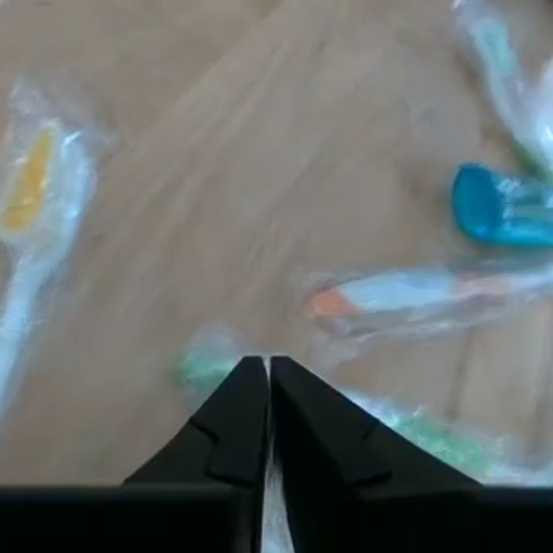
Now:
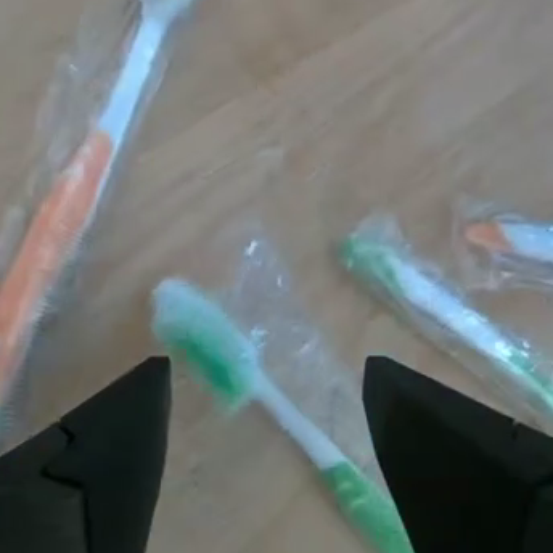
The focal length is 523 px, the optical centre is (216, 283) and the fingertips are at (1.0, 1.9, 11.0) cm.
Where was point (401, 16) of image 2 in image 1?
[178, 114]
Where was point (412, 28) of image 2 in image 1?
[193, 122]
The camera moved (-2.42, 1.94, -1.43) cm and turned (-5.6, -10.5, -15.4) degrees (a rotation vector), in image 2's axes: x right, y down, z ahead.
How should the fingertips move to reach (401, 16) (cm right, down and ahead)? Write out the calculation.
Match in image 1: (178, 114)
Lens distortion: small
With the camera's turn undone = (178, 114) rotated by (5.6, 10.5, 15.4) degrees = (329, 62)
Parallax in x = 329 - 401 = -72 px
Pixels from centre = 329 - 216 = 113 px
Depth = (focal length * move right - pixels from centre * move ahead) / parallax = (523 * (-2.42) - 113 * (-1.43)) / (-72) = (-1265.66 - (-161.59)) / (-72) = -1104.07 / (-72) = 15.3 cm
Right of the camera = (x - centre x) * depth / focal length = (401 - 216) * 15.3 / 523 = 5.4 cm
Down from the camera = (y - centre y) * depth / focal length = (16 - 283) * 15.3 / 523 = -7.8 cm
From the fingertips = (right, down, depth) - fingertips = (5.4, -7.8, 15.3) - (1.0, 1.9, 11.0) = (4.4, -9.7, 4.3) cm
Between the fingers? no
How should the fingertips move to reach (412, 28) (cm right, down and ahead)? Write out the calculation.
Match in image 1: (193, 122)
Lens distortion: small
With the camera's turn undone = (193, 122) rotated by (5.6, 10.5, 15.4) degrees = (342, 74)
Parallax in x = 342 - 412 = -70 px
Pixels from centre = 342 - 216 = 126 px
Depth = (focal length * move right - pixels from centre * move ahead) / parallax = (523 * (-2.42) - 126 * (-1.43)) / (-70) = (-1265.66 - (-180.18)) / (-70) = -1085.48 / (-70) = 15.5 cm
Right of the camera = (x - centre x) * depth / focal length = (412 - 216) * 15.5 / 523 = 5.8 cm
Down from the camera = (y - centre y) * depth / focal length = (28 - 283) * 15.5 / 523 = -7.6 cm
From the fingertips = (right, down, depth) - fingertips = (5.8, -7.6, 15.5) - (1.0, 1.9, 11.0) = (4.8, -9.5, 4.5) cm
Between the fingers? no
